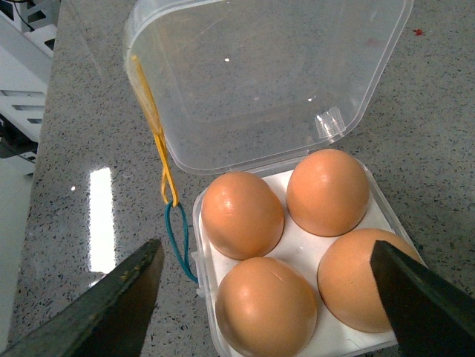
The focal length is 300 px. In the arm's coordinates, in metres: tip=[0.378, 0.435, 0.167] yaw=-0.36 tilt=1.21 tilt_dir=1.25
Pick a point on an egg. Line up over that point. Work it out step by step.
Egg: pixel (266, 304)
Where the gripper would land: (264, 276)
Error right in the picture ≈ 0.000 m
Error up in the picture ≈ -0.011 m
Picture right, in the arm's axes = (cos(yaw), sin(yaw)) = (cos(-0.36), sin(-0.36)) = (0.936, -0.352)
Picture up, in the arm's axes = (-sin(yaw), cos(yaw)) = (0.352, 0.936)
Move = error right × picture right + error up × picture up = 0.000 × (0.936, -0.352) + (-0.011) × (0.352, 0.936) = (-0.004, -0.010) m
New position = tip + move = (0.378, 0.435) + (-0.004, -0.010) = (0.374, 0.425) m
Distance to move = √((-0.004)² + (-0.010)²) = 0.011 m
Lined up before the move (within 0.02 m)? 0.011 < 0.02, so yes
